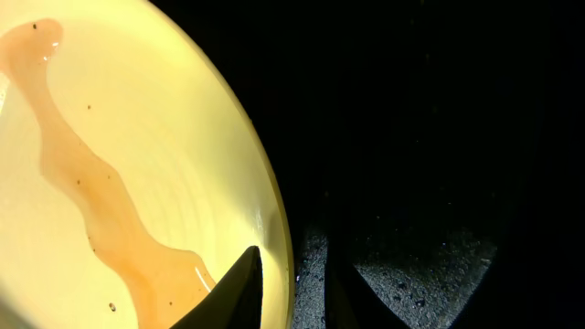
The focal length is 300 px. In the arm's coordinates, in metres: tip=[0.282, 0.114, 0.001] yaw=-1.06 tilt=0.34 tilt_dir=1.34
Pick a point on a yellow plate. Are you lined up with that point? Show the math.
Yellow plate: at (147, 103)
Going straight down, the gripper lands at: (291, 267)
Gap right in the picture ≈ -0.055 m
Gap up in the picture ≈ 0.053 m
Picture right, in the arm's axes = (cos(yaw), sin(yaw)) = (cos(-1.06), sin(-1.06)) = (0.489, -0.872)
Picture up, in the arm's axes = (-sin(yaw), cos(yaw)) = (0.872, 0.489)
Move = gap right × picture right + gap up × picture up = -0.055 × (0.489, -0.872) + 0.053 × (0.872, 0.489) = (0.019, 0.074) m
Goal = tip + move = (0.282, 0.114) + (0.019, 0.074) = (0.301, 0.188) m
Distance to move = √(0.019² + 0.074²) = 0.076 m
Lined up (within 0.02 m)? 0.076 ≥ 0.02, so no
